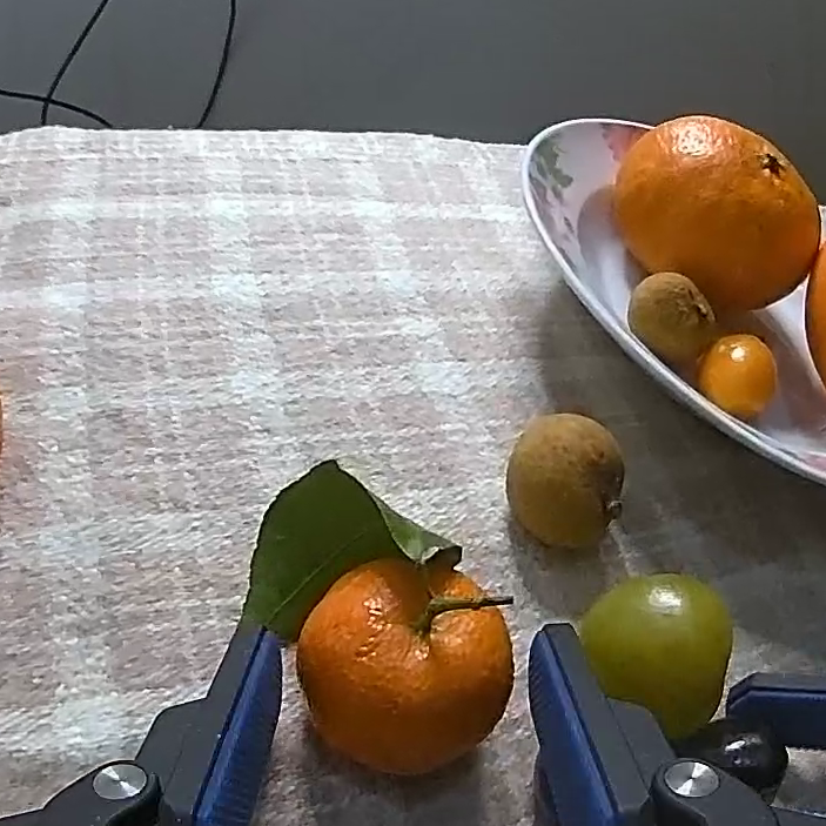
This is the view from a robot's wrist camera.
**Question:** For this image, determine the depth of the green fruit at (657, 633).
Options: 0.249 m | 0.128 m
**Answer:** 0.128 m

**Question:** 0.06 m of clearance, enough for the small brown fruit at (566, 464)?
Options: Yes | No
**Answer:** Yes

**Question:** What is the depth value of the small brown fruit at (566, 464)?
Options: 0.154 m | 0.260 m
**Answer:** 0.154 m

